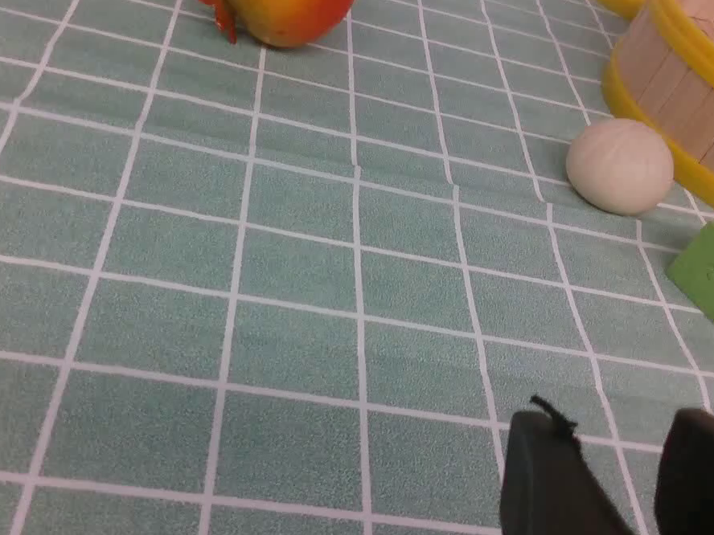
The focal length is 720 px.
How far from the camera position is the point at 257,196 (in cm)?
29.2

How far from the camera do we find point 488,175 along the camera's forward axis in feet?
1.16

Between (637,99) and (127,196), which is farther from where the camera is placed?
(637,99)

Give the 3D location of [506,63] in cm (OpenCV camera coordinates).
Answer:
(8.9, -12.1, 43.8)

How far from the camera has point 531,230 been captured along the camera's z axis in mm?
332

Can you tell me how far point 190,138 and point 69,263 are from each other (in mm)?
87

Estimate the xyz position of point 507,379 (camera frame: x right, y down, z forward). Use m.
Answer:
(0.054, 0.041, 0.264)

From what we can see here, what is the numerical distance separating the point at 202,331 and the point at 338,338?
48 millimetres

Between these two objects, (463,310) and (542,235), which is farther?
(542,235)

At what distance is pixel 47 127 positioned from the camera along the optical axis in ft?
0.93

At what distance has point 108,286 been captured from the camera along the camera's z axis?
23.8 cm

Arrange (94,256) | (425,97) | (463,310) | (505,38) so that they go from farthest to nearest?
1. (505,38)
2. (425,97)
3. (463,310)
4. (94,256)

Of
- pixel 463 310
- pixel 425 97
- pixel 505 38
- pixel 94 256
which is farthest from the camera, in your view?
pixel 505 38

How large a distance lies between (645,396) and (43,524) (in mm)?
214

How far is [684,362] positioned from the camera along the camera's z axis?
300 mm

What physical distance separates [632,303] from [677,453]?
221 mm

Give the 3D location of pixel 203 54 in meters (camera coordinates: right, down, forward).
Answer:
(-0.074, -0.103, 0.351)

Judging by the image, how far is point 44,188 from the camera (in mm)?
259

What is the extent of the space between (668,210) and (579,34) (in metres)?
0.18

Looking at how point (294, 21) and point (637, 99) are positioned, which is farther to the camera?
point (637, 99)

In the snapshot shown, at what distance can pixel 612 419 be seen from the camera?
26.6 cm

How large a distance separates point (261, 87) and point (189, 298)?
5.55 inches

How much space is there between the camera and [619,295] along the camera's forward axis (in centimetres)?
31.8
